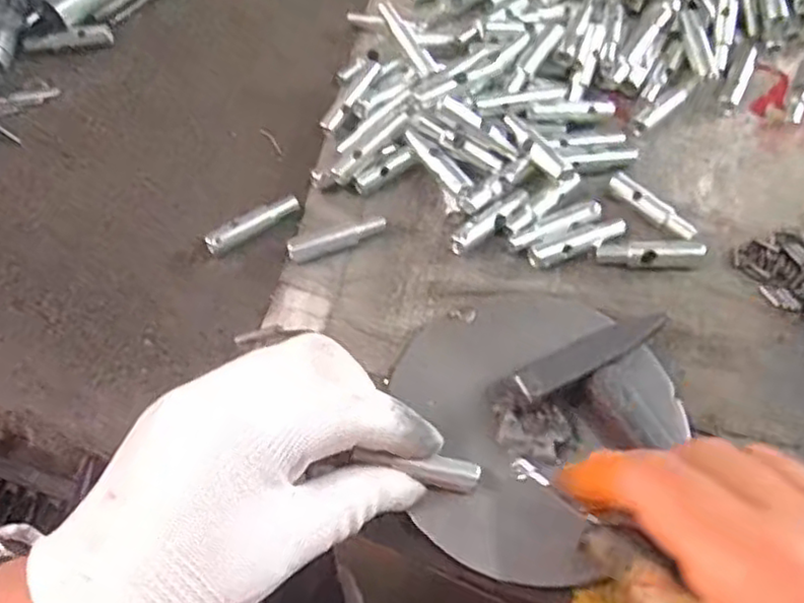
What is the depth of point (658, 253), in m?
0.34
